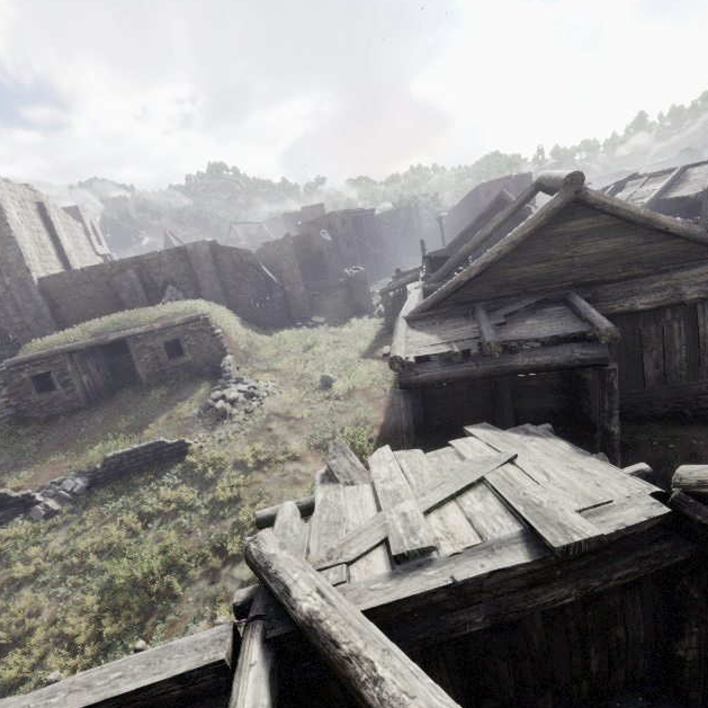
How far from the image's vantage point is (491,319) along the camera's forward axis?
9.16 meters

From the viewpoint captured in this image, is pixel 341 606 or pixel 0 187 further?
pixel 0 187

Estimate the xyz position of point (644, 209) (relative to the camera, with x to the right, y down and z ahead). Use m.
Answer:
(6.74, -3.34, 8.32)

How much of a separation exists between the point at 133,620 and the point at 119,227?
92.4 meters

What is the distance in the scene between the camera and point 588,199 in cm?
838

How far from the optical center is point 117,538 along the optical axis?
970 cm

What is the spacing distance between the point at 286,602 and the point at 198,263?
23.6 m

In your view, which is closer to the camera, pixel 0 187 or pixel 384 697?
pixel 384 697

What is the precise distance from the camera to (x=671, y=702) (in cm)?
455

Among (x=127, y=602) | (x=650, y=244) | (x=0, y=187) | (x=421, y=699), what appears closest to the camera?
(x=421, y=699)

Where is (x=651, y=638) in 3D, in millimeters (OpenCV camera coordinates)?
(3600, 3449, 4352)

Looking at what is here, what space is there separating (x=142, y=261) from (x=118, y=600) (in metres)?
20.3

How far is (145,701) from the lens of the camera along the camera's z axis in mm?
3454

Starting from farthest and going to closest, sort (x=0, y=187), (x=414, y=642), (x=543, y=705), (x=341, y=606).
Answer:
(x=0, y=187), (x=543, y=705), (x=414, y=642), (x=341, y=606)

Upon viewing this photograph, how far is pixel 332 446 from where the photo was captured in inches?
271

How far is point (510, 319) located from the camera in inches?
363

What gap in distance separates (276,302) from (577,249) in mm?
20079

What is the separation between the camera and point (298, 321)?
25.1 meters

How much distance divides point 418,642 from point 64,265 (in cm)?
3192

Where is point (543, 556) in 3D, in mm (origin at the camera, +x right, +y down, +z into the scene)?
(1907, 2043, 3627)

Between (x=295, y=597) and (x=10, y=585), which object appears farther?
(x=10, y=585)

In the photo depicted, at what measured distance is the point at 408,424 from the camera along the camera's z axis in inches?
358

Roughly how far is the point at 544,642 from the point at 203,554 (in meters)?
7.77
